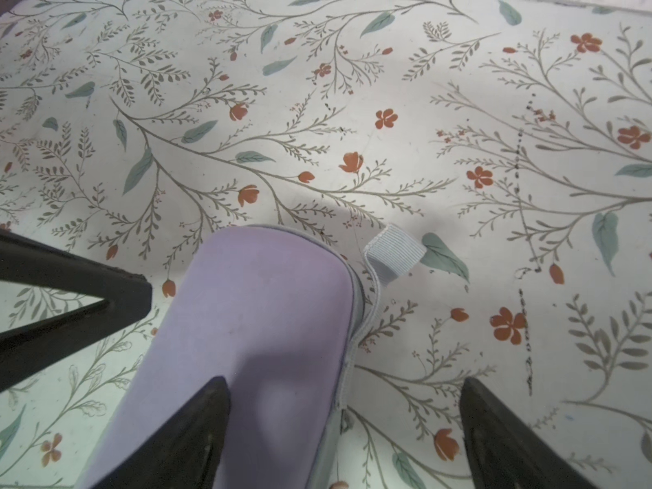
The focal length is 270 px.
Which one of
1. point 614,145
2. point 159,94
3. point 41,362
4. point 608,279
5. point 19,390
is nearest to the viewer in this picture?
point 41,362

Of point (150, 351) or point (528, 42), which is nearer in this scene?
point (150, 351)

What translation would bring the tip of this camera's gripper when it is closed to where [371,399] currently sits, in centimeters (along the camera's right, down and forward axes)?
(1.6, 2.4, 4.1)

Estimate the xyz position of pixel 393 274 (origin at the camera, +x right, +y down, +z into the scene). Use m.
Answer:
(0.039, 0.016, 0.154)

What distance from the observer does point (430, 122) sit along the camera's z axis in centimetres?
18.3

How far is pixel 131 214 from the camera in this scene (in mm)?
211

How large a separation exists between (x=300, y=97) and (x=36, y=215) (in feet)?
0.740

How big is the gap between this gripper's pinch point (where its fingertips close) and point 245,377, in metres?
0.038

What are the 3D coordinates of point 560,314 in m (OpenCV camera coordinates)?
(0.119, 0.033, 0.130)

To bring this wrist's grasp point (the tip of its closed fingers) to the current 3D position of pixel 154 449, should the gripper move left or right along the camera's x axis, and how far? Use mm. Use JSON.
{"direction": "left", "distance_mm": 47}

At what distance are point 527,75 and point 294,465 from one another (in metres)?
0.250

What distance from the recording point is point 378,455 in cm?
12.9

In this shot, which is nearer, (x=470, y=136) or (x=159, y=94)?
(x=470, y=136)

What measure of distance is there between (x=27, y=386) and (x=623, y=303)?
0.338 metres

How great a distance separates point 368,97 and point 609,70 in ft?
0.528

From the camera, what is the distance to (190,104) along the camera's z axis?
23.8cm

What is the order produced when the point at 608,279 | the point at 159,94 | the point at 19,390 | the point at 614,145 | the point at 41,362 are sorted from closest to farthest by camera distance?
the point at 41,362 < the point at 608,279 < the point at 614,145 < the point at 19,390 < the point at 159,94

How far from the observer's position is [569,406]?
0.118m

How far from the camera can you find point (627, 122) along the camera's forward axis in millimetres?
154

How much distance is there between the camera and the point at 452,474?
120 mm

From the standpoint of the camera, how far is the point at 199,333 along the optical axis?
0.112 meters

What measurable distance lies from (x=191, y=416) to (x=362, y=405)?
86 millimetres

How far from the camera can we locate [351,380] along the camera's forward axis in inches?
5.58

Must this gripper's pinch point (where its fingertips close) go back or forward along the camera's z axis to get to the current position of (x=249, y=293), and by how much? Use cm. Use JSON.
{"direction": "forward", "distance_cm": 2.1}

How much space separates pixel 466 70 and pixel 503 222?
0.114m

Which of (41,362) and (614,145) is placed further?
(614,145)

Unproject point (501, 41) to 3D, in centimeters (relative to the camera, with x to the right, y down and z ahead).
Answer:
(13.2, -14.2, 19.3)
